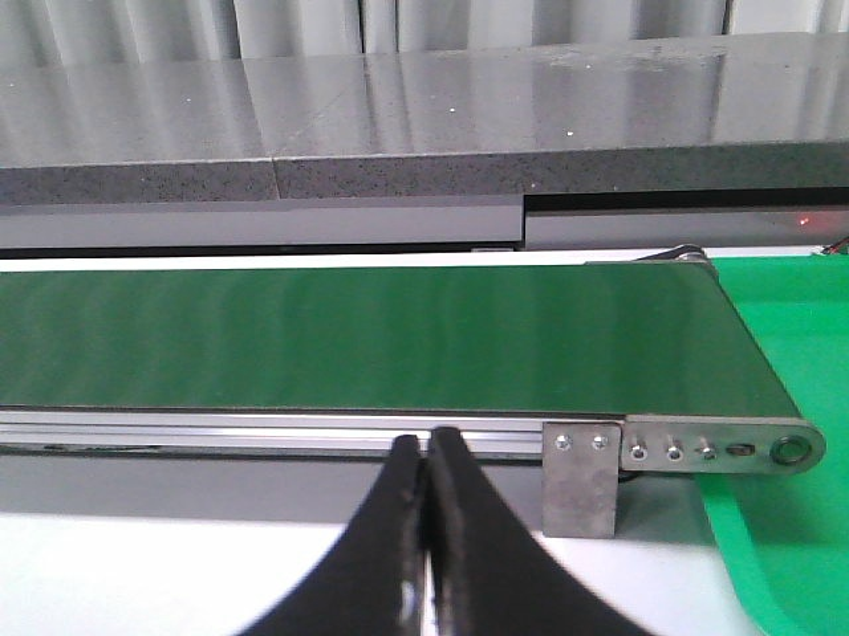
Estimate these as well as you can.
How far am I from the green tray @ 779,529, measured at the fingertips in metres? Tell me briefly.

roughly 0.264m

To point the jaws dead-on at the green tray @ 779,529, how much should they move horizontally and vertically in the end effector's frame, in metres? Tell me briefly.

The gripper should go 0.164m to the right and 0.137m down.

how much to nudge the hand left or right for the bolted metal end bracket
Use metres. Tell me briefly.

Roughly 0.066m to the right.

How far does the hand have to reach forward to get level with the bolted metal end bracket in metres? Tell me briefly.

0.151m in the pointing direction.

